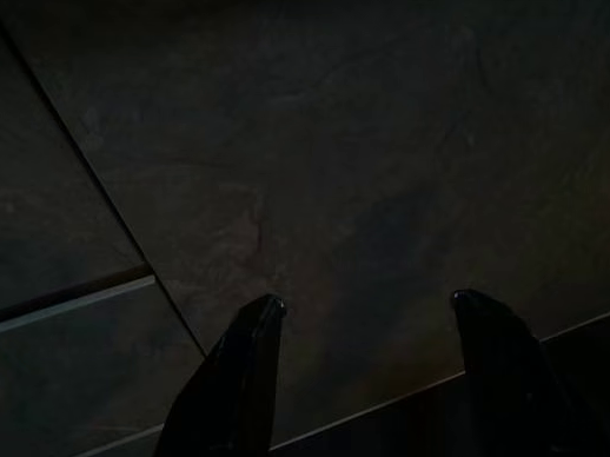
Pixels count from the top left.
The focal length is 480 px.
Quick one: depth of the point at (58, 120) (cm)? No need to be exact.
About 21 cm.
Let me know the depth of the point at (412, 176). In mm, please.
About 302 mm.
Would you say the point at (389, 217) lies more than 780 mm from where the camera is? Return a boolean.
False
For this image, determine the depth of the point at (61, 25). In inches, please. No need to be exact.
About 7 in.
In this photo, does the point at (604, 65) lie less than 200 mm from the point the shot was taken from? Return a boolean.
False
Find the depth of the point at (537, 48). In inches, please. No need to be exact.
About 10 in.
